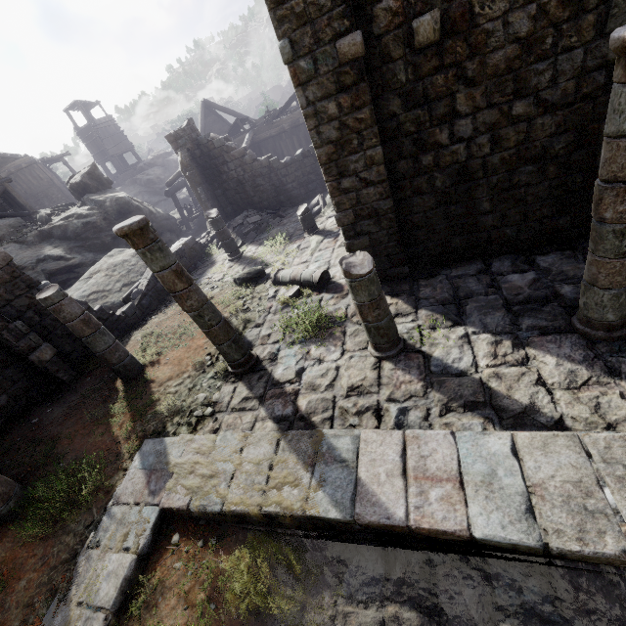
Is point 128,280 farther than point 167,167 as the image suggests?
No

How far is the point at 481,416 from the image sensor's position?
466 centimetres

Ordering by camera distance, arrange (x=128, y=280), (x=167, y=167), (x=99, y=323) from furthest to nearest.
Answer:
1. (x=167, y=167)
2. (x=128, y=280)
3. (x=99, y=323)

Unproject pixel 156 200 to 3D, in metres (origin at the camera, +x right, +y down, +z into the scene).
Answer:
(-17.79, -12.80, 35.47)

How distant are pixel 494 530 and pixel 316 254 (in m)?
9.15

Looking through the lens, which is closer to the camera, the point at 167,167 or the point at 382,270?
the point at 382,270

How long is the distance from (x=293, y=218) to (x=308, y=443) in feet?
41.6

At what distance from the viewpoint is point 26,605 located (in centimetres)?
472

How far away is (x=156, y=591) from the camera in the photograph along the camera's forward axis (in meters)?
4.47

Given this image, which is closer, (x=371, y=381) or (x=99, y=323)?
(x=371, y=381)

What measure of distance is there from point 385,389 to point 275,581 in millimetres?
3194

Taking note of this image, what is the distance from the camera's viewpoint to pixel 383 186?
6.66 m

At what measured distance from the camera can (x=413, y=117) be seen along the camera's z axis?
6027 mm

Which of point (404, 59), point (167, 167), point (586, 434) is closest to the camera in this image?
point (586, 434)

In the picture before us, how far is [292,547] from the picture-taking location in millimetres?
4293

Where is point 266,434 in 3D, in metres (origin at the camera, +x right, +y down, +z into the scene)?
(-0.80, 2.10, 5.41)

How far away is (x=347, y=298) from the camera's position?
27.3ft

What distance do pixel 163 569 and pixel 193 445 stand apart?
178 cm

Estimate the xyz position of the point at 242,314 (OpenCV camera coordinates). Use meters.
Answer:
(-2.16, 0.04, 9.54)

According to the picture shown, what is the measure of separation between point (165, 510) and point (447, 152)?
837 centimetres

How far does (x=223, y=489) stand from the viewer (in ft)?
16.1

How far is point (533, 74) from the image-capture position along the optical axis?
536cm

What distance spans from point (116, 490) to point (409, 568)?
16.9 ft
